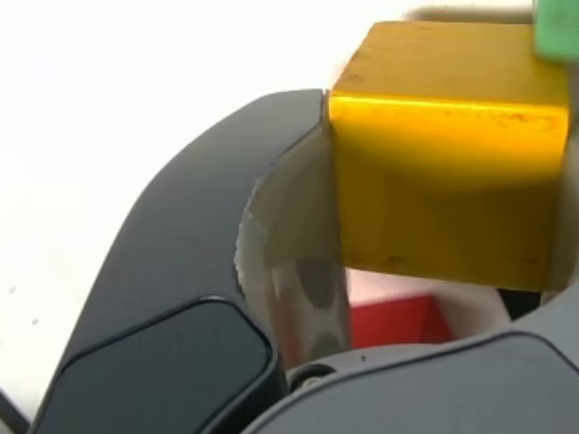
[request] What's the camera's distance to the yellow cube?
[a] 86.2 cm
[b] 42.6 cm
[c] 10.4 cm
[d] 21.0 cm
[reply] c
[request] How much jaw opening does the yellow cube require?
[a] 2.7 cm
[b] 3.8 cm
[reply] b
